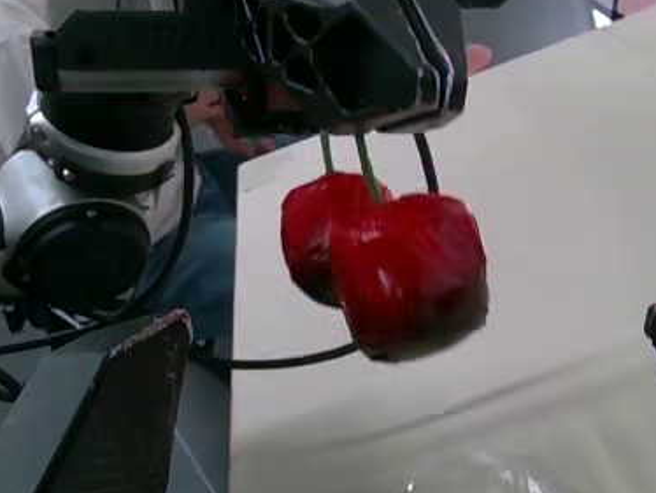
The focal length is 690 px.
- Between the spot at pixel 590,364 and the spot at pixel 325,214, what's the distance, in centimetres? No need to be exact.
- Estimated: 26 centimetres.
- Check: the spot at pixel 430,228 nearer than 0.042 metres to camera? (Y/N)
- N
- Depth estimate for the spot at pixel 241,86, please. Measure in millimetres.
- 170 millimetres or so.
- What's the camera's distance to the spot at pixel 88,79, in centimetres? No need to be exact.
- 17 centimetres.
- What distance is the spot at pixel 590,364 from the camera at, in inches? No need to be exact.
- 13 inches, roughly.
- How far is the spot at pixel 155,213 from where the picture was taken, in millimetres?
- Its depth is about 358 millimetres.
